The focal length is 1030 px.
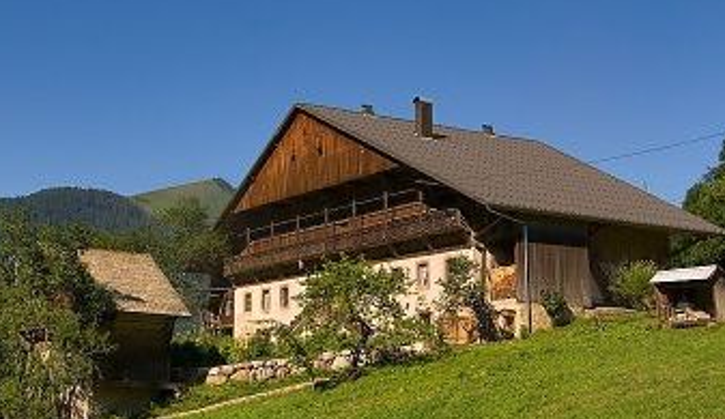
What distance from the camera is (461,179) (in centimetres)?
4452

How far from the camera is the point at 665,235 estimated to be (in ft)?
162

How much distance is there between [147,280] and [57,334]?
933 centimetres

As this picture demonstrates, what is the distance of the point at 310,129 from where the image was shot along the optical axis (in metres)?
53.4

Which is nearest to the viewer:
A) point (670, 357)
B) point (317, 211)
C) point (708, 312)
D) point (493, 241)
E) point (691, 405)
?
point (691, 405)

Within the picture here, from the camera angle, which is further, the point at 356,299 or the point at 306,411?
the point at 356,299

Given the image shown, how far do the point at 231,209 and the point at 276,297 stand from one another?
24.5ft

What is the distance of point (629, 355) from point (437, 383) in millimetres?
5452

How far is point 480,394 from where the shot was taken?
28.0 metres

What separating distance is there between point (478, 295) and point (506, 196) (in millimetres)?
4376

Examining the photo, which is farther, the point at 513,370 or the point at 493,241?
the point at 493,241

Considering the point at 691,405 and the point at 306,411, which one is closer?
the point at 691,405

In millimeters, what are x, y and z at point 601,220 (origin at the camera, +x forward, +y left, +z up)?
(44604, -9963, -473)

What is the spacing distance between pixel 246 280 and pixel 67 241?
62.4 feet

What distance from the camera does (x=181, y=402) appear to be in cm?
4151

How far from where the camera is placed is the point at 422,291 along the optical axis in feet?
150

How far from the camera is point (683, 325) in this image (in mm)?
35115

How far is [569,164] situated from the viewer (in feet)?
181

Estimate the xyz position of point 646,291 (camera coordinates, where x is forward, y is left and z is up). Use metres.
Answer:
(42.81, -11.35, -3.31)

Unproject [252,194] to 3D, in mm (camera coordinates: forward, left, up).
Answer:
(58070, 6222, 862)

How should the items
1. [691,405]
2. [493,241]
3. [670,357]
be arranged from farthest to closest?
[493,241] > [670,357] > [691,405]

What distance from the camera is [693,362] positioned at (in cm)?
2722

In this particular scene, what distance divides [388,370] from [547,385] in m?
8.95
